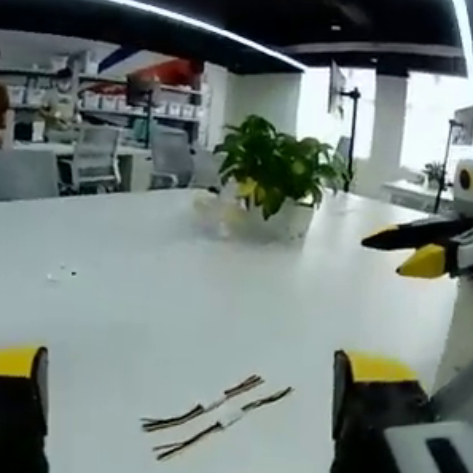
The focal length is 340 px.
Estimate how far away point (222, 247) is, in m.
0.83
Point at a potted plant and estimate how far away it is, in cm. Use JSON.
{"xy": [279, 171], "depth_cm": 87.0}
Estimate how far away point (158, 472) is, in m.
0.22
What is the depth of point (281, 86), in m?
6.36
